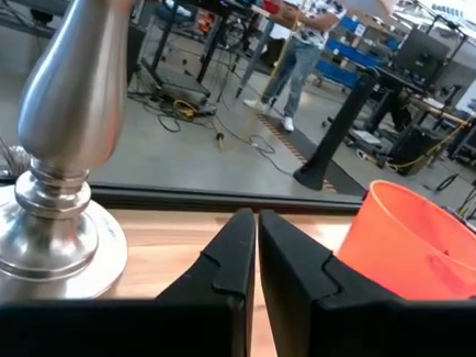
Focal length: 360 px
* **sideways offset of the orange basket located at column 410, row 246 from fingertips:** 165 mm right.
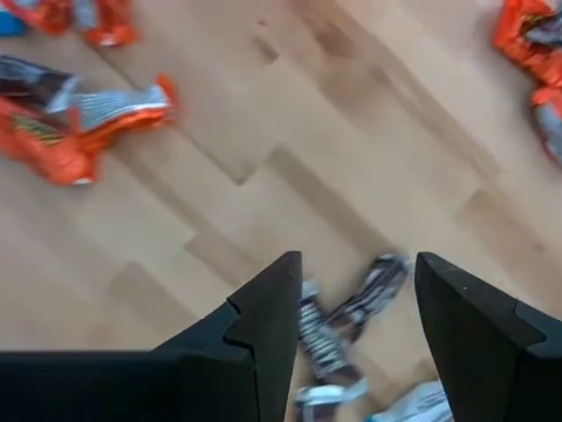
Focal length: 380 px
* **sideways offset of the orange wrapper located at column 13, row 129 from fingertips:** 215 mm left.
